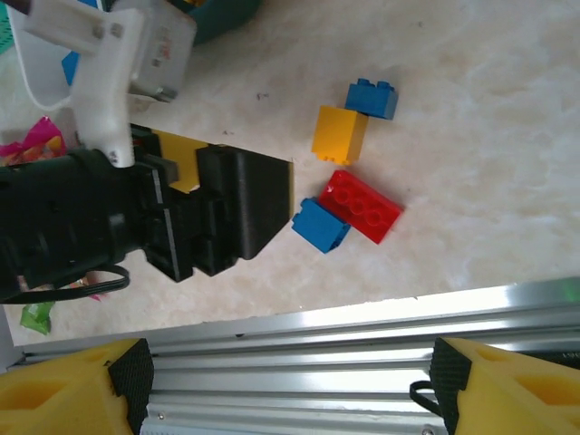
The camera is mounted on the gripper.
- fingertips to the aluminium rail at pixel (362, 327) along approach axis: 0.185m
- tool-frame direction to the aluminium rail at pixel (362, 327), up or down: down
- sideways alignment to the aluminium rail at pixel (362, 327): 0.067m right
